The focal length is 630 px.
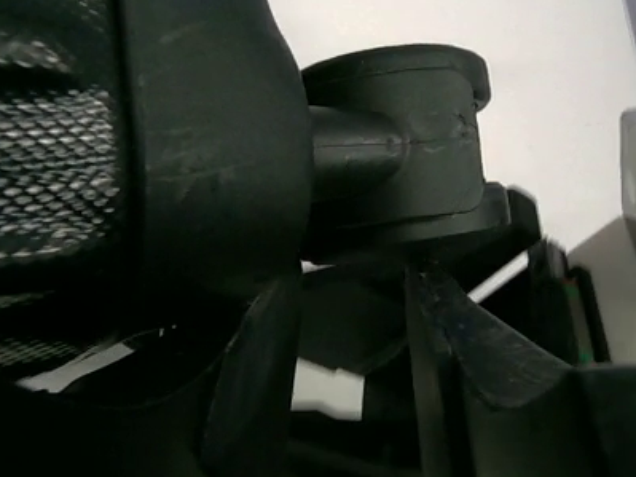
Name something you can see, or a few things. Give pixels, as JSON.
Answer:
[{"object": "wheel", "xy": [399, 149]}]

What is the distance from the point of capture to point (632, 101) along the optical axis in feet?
1.774

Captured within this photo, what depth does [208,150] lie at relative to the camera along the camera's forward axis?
92 millimetres

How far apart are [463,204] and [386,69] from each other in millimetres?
35

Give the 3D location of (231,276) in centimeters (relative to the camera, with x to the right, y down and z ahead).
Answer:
(-1.3, 0.6, 10.1)

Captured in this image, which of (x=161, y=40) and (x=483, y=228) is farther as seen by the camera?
(x=483, y=228)

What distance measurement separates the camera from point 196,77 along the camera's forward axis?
0.092 metres

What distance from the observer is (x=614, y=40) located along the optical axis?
21.04 inches

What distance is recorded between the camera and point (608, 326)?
169 mm

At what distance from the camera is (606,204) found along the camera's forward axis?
0.496 metres

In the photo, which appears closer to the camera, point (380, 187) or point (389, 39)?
point (380, 187)

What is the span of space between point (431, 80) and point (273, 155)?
0.051 metres

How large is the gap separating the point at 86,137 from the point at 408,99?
0.241ft

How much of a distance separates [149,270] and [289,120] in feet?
0.111

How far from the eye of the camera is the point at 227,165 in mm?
94

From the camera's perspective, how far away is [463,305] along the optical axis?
0.103 metres

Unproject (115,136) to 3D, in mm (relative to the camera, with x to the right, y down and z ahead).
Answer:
(-27, -14, 83)

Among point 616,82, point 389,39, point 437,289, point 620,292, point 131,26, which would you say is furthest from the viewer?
point 616,82
